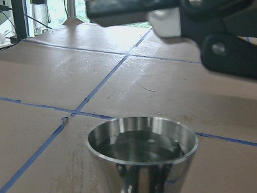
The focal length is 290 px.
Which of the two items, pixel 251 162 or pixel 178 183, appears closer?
pixel 178 183

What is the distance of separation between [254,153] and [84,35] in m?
0.829

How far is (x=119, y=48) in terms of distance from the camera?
1000 mm

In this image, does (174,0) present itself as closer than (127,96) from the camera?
Yes

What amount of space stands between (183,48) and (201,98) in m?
0.393

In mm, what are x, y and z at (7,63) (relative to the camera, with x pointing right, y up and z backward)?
(-352, 95, -827)

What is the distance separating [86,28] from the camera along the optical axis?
1252 millimetres

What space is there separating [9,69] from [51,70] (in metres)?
0.117

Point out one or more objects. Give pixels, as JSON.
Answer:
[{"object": "steel cup", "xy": [142, 149]}]

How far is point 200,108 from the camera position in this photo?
62.3 centimetres

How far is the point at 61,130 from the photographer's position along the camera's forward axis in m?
0.531

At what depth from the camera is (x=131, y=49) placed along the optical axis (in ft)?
3.246

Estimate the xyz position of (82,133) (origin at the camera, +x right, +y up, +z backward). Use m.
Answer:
(-0.083, -0.067, -0.524)

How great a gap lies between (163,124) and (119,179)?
0.061 meters

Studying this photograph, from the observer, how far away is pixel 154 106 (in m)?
0.627

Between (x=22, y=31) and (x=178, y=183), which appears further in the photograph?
(x=22, y=31)

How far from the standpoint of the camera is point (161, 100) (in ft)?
2.151

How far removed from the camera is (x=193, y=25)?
11.3 cm
